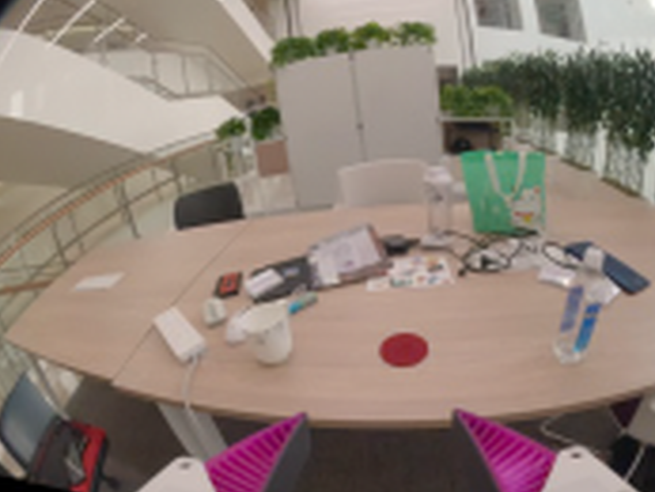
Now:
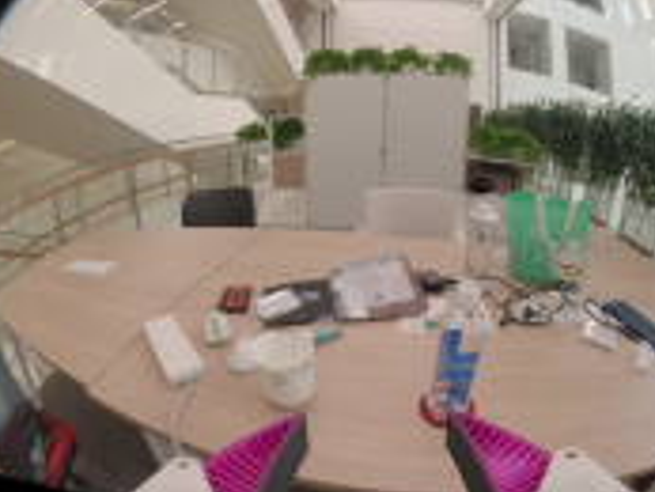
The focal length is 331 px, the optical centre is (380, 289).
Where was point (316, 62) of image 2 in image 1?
[282, 51]
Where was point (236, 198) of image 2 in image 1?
[222, 195]
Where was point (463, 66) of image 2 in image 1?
[426, 33]
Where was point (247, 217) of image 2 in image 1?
[236, 210]
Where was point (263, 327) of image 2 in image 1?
[251, 304]
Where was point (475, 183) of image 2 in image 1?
[453, 144]
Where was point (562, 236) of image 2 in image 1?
[515, 187]
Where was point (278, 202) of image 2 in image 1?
[266, 190]
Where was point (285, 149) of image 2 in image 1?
[266, 138]
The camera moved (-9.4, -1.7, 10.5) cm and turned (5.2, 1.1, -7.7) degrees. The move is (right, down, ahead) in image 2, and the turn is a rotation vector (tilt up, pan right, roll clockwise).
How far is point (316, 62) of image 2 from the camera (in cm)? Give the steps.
Same point in image 1: (282, 51)
Lens distortion: too large to triangulate
Estimated depth ≈ 260.4 cm
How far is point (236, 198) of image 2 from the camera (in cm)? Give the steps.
Same point in image 1: (222, 195)
Lens distortion: too large to triangulate
Estimated depth ≈ 164.6 cm
